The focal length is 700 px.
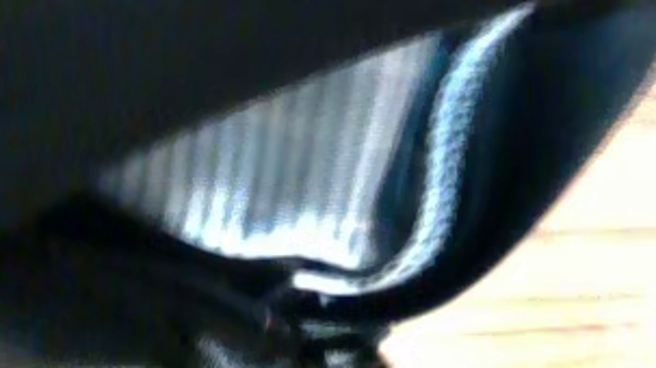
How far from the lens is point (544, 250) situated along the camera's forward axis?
14.0 cm

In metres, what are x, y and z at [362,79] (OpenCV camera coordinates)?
(0.005, -0.016, 0.109)

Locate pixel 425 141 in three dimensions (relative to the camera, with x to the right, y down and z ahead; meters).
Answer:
(0.016, -0.007, 0.117)

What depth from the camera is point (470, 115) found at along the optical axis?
0.382 ft

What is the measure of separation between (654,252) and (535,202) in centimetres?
3.3

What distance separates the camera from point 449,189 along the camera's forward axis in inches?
4.80

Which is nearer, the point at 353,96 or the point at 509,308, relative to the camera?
the point at 353,96

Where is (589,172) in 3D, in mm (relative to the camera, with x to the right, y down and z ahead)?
(47, -2, 130)

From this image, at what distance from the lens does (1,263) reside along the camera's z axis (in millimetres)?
115

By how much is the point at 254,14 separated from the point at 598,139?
6.6cm

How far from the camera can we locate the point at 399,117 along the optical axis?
0.374 feet

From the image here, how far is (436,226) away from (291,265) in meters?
0.026

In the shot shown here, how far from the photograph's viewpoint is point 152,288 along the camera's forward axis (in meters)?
0.118

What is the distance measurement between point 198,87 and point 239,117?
1.0 centimetres

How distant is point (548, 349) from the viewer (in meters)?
0.160

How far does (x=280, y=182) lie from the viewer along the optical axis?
116 mm

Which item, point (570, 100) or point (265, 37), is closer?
point (265, 37)

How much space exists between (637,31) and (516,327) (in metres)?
0.067

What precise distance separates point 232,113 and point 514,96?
0.047m

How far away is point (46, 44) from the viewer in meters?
0.095

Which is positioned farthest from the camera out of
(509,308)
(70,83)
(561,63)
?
(509,308)

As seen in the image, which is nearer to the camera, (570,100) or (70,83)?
(70,83)

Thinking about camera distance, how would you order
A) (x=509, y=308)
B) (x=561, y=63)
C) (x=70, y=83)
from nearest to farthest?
(x=70, y=83) → (x=561, y=63) → (x=509, y=308)
